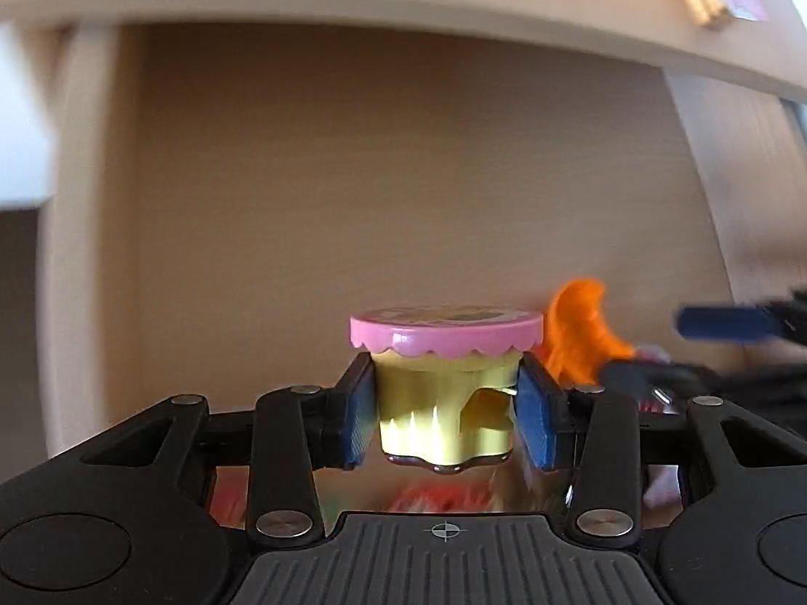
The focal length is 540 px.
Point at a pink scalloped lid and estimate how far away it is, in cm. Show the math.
Location: (411, 330)
Opposite edges: (350, 332), (542, 332)
Apparent size = 542 - 350 = 192 px
True size ≈ 4.8 cm
Distance = focal length * true size / apparent size = 540 * 4.8 / 192 = 13.5 cm
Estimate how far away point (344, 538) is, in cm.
5.8
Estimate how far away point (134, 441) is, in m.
0.075
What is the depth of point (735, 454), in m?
0.077
